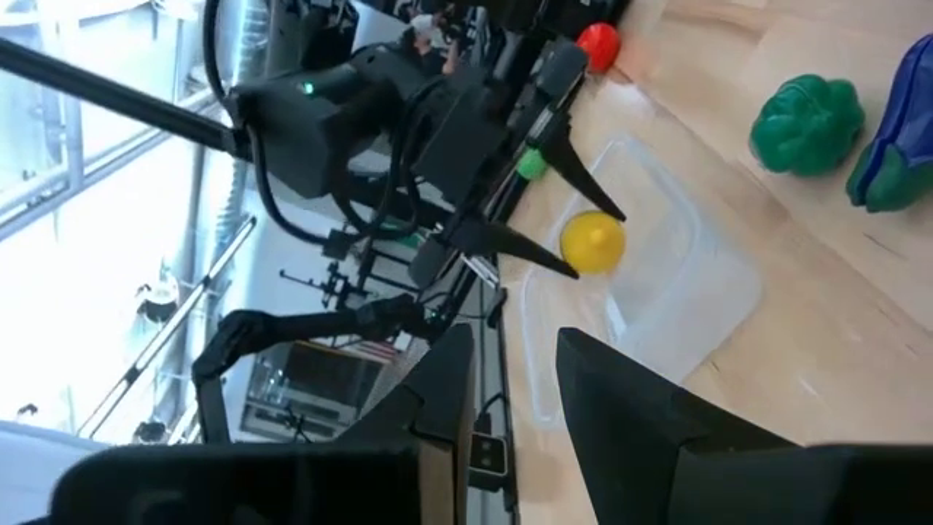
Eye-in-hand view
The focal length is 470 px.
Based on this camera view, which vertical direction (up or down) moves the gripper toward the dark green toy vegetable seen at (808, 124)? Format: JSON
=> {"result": "up"}
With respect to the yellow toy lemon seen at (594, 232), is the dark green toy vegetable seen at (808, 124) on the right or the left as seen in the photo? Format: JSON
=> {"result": "right"}
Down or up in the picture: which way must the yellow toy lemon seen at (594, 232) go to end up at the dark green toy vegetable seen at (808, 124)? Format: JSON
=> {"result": "up"}
